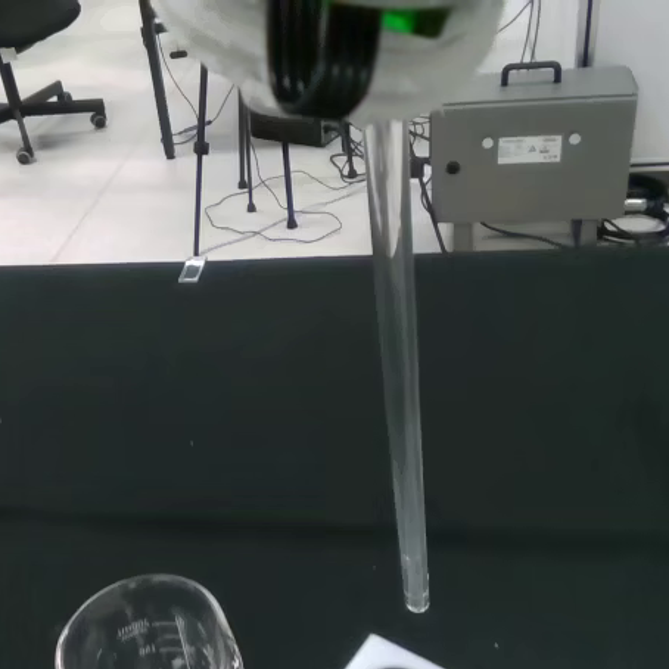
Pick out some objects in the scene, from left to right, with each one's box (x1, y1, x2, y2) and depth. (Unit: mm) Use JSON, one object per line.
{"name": "metal table clip", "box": [178, 256, 206, 284], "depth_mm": 827}
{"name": "black tripod", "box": [193, 65, 298, 258], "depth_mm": 2882}
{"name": "gray control box", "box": [430, 62, 638, 224], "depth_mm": 2069}

